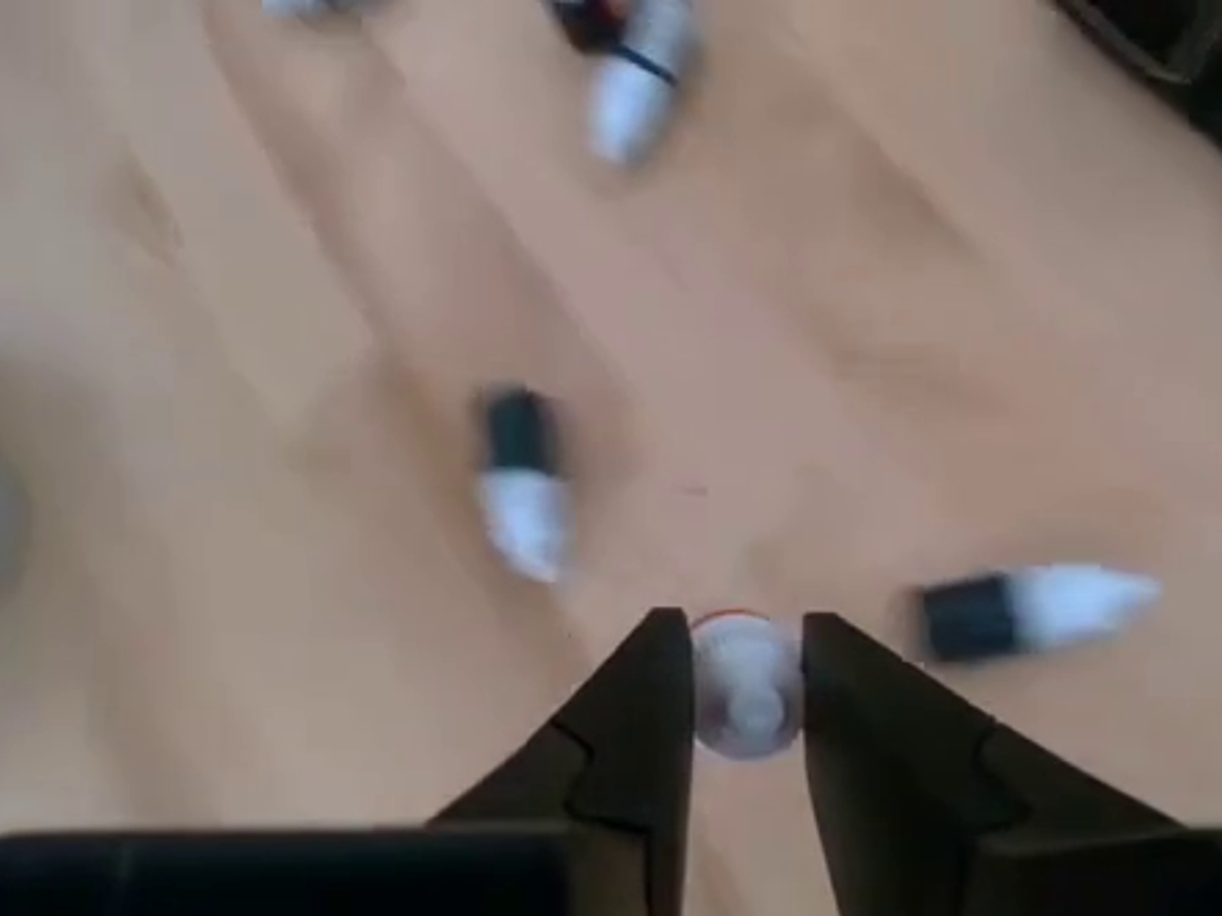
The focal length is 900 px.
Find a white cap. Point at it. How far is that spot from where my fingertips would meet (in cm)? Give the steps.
Where the fingertips would meet: pixel (749, 661), depth ≈ 11.0 cm
White cap: pixel (748, 658), depth ≈ 10.6 cm
Ahead = object depth - fingertip depth = 10.6 - 11.0 = -0.4 cm
Right of the fingertips ≈ 0.0 cm
Down from the fingertips ≈ -0.1 cm
Distance = √(ahead² + right² + down²) = √((-0.4)² + 0.0² + (-0.1)²) = 0.4 cm
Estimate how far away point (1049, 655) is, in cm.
20.0
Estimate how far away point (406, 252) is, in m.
0.269
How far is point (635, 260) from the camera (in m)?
0.248
